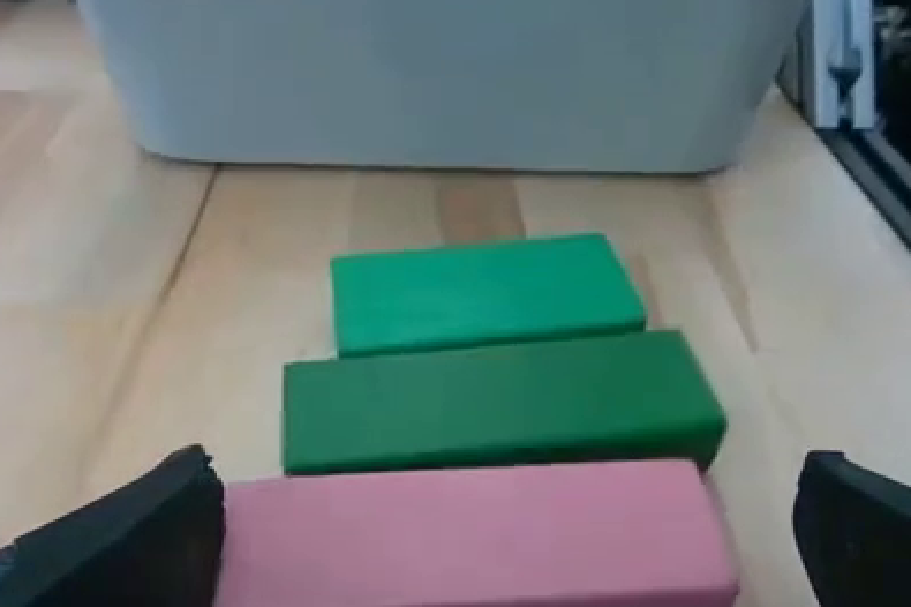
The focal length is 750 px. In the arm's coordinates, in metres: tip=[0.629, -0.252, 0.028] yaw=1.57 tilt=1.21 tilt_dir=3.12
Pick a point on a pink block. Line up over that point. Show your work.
Pink block: pixel (469, 557)
Going straight down, the gripper lands at: (511, 507)
Gap right in the image ≈ -0.006 m
Gap up in the image ≈ -0.009 m
Image right, in the arm's axes = (cos(yaw), sin(yaw)) = (cos(1.57), sin(1.57)) = (0.001, 1.000)
Image up, in the arm's axes = (-sin(yaw), cos(yaw)) = (-1.000, 0.001)
Move = gap right · image right + gap up · image up = -0.006 · (0.001, 1.000) + (-0.009) · (-1.000, 0.001) = (0.009, -0.006) m
Target = tip + move = (0.629, -0.252) + (0.009, -0.006) = (0.638, -0.258) m
Length of the move = √(0.009² + (-0.006)²) = 0.011 m
Lined up already (within 0.02 m)? 0.011 < 0.02, so yes
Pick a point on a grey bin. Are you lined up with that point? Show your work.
Grey bin: pixel (441, 35)
Going straight down, the gripper lands at: (511, 507)
Gap right in the image ≈ -0.013 m
Gap up in the image ≈ 0.112 m
Image right, in the arm's axes = (cos(yaw), sin(yaw)) = (cos(1.57), sin(1.57)) = (0.001, 1.000)
Image up, in the arm's axes = (-sin(yaw), cos(yaw)) = (-1.000, 0.001)
Move = gap right · image right + gap up · image up = -0.013 · (0.001, 1.000) + 0.112 · (-1.000, 0.001) = (-0.112, -0.013) m
Target = tip + move = (0.629, -0.252) + (-0.112, -0.013) = (0.517, -0.265) m
Length of the move = √((-0.112)² + (-0.013)²) = 0.113 m
Lined up (within 0.02 m)? 0.113 ≥ 0.02, so no
